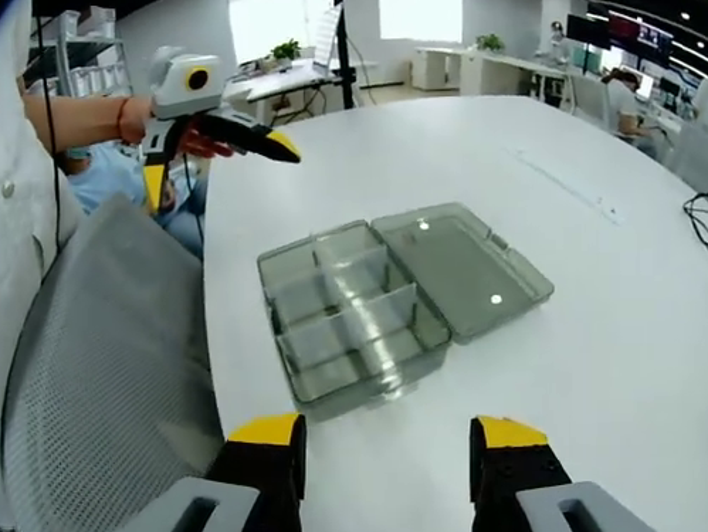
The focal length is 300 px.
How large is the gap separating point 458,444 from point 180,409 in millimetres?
235

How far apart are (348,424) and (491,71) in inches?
164.48

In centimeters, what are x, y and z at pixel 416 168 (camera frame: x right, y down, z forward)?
(10.2, -16.7, 48.3)

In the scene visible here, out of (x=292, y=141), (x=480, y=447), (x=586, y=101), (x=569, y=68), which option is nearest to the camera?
(x=480, y=447)

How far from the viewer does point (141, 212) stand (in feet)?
0.973

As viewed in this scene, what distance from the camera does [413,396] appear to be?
212 mm

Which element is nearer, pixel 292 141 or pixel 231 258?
pixel 231 258

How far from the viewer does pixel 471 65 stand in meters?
3.050

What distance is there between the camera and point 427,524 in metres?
0.139

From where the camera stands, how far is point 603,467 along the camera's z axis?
5.09 inches

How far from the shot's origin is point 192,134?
0.275 metres

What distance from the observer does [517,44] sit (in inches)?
149.88

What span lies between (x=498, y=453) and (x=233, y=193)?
540 millimetres

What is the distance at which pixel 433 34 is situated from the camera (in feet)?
12.817

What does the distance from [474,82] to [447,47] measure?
5.790 feet

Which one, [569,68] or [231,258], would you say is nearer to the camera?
[231,258]

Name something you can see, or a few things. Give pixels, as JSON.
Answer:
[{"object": "mesh chair", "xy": [91, 407]}]

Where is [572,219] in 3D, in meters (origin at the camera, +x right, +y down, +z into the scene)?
(0.313, -0.074, 0.348)
